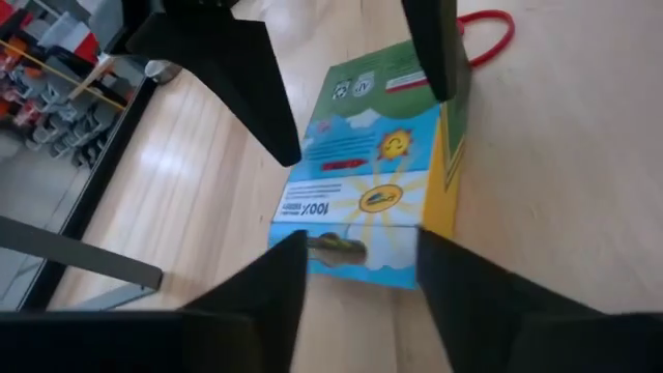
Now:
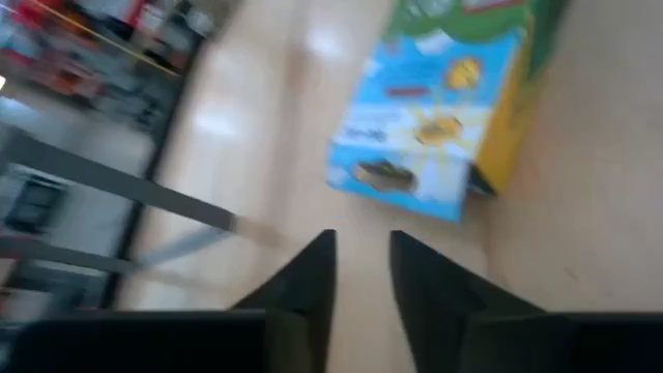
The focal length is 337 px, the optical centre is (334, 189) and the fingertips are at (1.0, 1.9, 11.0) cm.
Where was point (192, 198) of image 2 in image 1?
[114, 253]
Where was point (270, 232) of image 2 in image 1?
[199, 287]
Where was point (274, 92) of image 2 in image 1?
[218, 142]
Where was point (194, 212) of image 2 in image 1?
[115, 269]
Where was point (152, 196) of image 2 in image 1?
[70, 252]
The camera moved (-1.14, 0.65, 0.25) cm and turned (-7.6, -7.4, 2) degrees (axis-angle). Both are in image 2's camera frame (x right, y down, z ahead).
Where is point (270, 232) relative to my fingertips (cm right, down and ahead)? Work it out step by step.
Same point in image 1: (199, 287)
Lens distortion: small, but the point shifts too little to triangulate reliably
Depth by eye ≈ 19.7 cm
Right of the camera = (x - centre x) × depth / focal length = (270 - 334) × 19.7 / 337 = -3.7 cm
Down from the camera = (y - centre y) × depth / focal length = (232 - 189) × 19.7 / 337 = 2.5 cm
Offset = (right, down, depth) - fingertips = (-3.7, 2.5, 19.7) - (1.0, 1.9, 11.0) = (-4.7, 0.6, 8.7) cm
If I closed now, would that point be between the fingertips? no
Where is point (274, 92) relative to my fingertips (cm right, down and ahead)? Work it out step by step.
Same point in image 1: (218, 142)
Lens distortion: small
Without the rotation = (218, 142) rotated by (7.6, 7.4, -2) degrees = (260, 101)
Shift in x = 260 - 274 = -14 px
Pixels from centre = 260 - 334 = -74 px
Depth = (focal length × move right - pixels from centre × move ahead) / shift = (337 × (-1.14) - (-74) × 0.25) / (-14) = (-384.18 - (-18.5)) / (-14) = -365.68 / (-14) = 26.1 cm
Right of the camera = (x - centre x) × depth / focal length = (274 - 334) × 26.1 / 337 = -4.6 cm
Down from the camera = (y - centre y) × depth / focal length = (92 - 189) × 26.1 / 337 = -7.5 cm
Offset = (right, down, depth) - fingertips = (-4.6, -7.5, 26.1) - (1.0, 1.9, 11.0) = (-5.6, -9.4, 15.1) cm
If I closed now, would that point be between the fingertips? no
